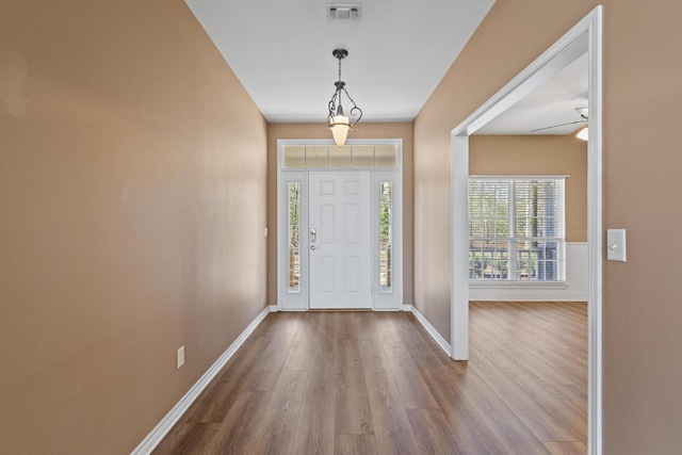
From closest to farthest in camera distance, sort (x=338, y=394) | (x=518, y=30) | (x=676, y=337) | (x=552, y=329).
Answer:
(x=676, y=337) < (x=518, y=30) < (x=338, y=394) < (x=552, y=329)

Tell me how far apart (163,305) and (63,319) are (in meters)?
0.74

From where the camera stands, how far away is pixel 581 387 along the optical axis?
8.68 ft

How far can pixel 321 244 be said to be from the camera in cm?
507

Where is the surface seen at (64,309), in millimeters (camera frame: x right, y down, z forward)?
(-1050, 312, 1345)

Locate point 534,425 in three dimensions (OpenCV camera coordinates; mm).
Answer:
(1172, 1202, 2146)

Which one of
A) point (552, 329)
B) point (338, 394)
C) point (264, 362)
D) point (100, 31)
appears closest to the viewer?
point (100, 31)

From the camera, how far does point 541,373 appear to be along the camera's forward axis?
290cm

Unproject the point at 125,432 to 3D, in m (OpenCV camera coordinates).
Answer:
(-1.04, 0.99, 1.71)

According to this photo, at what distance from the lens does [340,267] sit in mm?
5074

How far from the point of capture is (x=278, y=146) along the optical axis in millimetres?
5086

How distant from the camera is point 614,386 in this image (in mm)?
1367

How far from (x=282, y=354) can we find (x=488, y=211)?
13.6ft

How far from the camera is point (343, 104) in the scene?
14.1ft

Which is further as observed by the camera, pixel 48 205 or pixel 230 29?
pixel 230 29

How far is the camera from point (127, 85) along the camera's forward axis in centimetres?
174

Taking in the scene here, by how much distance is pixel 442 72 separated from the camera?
3.52 meters

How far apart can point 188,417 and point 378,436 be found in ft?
3.96

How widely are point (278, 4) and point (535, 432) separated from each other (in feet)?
10.4

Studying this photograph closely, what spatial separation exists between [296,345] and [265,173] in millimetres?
2452

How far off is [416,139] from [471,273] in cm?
243

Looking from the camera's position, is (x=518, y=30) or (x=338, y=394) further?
(x=338, y=394)

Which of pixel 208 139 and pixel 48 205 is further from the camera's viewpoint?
pixel 208 139
